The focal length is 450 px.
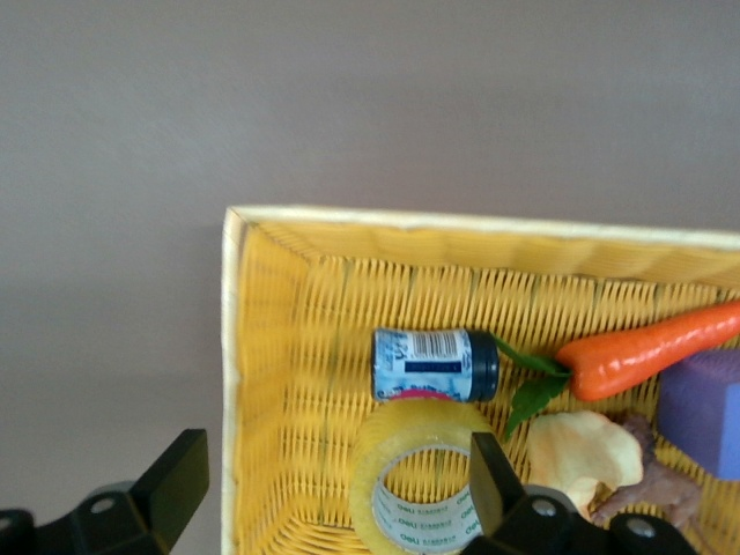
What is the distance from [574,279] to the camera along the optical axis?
310 millimetres

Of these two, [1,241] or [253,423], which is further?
[1,241]

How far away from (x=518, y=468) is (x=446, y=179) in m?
0.219

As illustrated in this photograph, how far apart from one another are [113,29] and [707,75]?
1.286 ft

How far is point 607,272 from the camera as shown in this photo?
0.296 m

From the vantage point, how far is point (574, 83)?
0.294 m

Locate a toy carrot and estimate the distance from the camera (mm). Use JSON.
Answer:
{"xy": [648, 349], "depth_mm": 287}

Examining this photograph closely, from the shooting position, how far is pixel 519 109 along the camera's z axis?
29.7 cm

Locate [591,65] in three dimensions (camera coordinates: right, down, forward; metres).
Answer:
(0.144, -0.141, 0.292)

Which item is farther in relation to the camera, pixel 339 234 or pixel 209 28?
pixel 209 28

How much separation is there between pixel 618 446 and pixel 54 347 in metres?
0.388

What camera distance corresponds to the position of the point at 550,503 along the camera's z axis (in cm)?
10.3

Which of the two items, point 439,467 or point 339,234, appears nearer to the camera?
point 339,234

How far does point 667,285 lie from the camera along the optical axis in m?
0.310

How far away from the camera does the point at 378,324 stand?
1.041 ft

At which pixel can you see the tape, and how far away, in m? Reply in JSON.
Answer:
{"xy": [387, 457], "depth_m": 0.283}

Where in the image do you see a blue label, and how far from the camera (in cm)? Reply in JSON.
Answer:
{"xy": [434, 363], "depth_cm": 27.7}

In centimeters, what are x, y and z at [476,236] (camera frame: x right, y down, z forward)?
(5.9, -2.4, 25.3)

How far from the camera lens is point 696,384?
286mm

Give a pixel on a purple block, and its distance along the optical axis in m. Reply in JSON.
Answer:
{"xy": [705, 411], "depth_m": 0.278}

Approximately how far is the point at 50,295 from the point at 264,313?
0.174 meters

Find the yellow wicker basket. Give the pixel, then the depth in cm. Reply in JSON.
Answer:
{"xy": [272, 347], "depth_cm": 29.9}
